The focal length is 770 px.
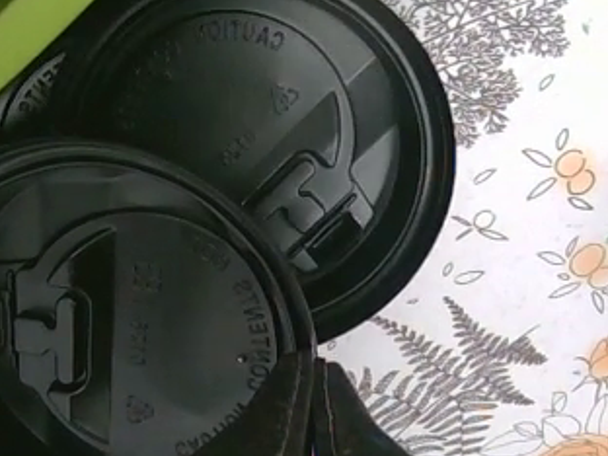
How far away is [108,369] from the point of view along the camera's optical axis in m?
0.151

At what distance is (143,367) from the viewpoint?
0.150 m

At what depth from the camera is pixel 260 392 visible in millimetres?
118

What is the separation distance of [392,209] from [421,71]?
3.0cm

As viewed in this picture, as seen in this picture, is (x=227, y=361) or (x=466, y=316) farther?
(x=466, y=316)

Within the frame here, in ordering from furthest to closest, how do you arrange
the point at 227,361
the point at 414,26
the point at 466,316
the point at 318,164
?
the point at 466,316, the point at 414,26, the point at 318,164, the point at 227,361

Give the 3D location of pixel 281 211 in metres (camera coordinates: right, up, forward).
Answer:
(-0.005, 0.003, 0.168)

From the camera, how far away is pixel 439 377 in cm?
26.9

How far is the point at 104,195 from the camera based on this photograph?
0.144 meters

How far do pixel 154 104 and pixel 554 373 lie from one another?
183mm

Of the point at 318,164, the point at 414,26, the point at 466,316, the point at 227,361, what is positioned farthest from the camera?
the point at 466,316

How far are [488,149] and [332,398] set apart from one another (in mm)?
139

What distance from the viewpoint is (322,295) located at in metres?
0.172

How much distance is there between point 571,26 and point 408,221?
9.2 cm

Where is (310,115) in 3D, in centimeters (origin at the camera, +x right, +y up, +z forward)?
(0.2, 2.4, 16.5)

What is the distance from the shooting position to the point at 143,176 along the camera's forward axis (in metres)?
0.141

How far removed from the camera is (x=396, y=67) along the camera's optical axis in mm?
166

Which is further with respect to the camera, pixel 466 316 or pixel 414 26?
pixel 466 316

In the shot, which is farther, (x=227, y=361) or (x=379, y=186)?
(x=379, y=186)

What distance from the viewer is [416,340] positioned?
0.858ft

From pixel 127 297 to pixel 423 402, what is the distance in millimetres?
156

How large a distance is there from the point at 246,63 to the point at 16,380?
80 millimetres

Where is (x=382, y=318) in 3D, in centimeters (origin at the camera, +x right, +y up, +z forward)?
(2.7, -3.1, 25.6)
